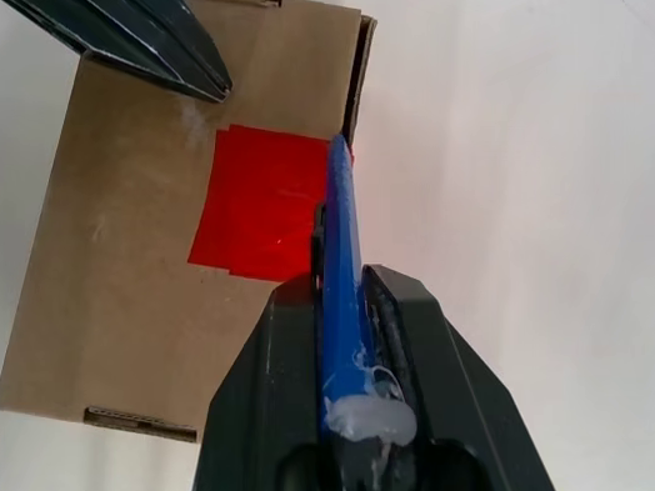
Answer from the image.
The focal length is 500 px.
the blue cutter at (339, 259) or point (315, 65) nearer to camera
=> The blue cutter at (339, 259)
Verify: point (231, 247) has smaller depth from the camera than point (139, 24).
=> No
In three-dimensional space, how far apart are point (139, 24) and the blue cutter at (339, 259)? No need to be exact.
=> 0.08 meters
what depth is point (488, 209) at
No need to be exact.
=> 0.21 meters
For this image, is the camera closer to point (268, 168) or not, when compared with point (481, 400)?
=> No
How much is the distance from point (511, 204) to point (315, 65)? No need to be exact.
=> 0.11 meters
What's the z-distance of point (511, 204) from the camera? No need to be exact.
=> 0.21 meters
